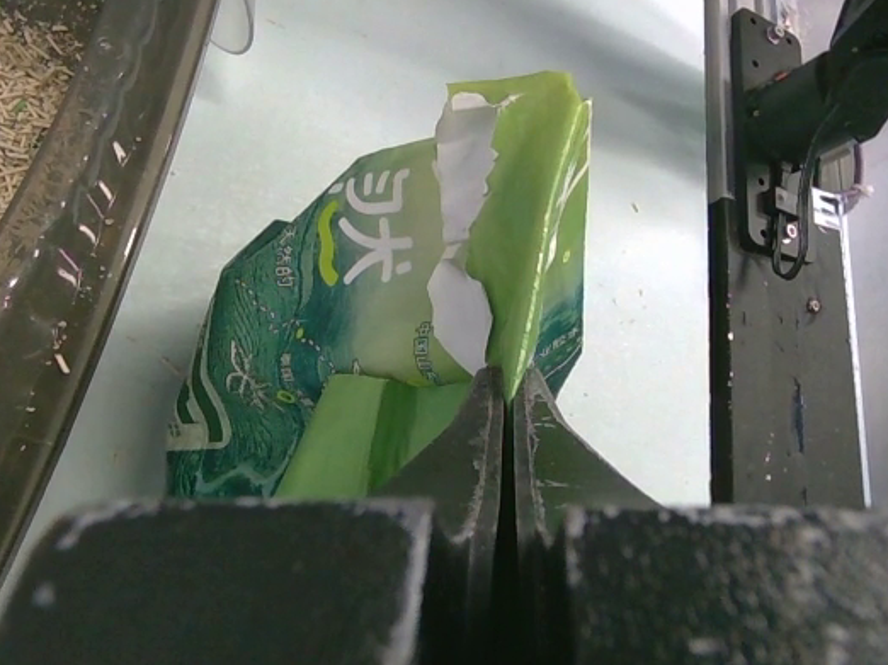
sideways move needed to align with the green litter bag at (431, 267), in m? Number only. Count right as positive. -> -0.02
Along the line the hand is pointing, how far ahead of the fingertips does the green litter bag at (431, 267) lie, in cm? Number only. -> 2
